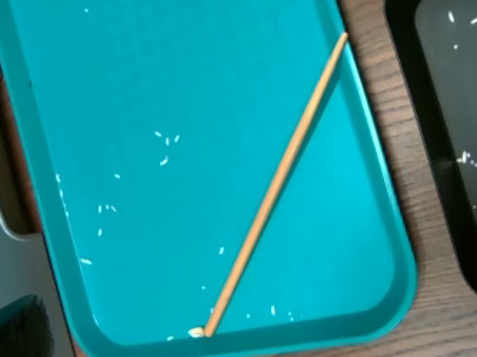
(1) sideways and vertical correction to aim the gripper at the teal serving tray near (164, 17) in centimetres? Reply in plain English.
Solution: In its own frame, the gripper should go toward the teal serving tray by 8.2 cm to the left and 1.8 cm up.
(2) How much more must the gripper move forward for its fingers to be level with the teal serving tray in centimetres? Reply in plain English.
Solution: Looking down the gripper's axis, the fingertips are behind the teal serving tray by 28.9 cm.
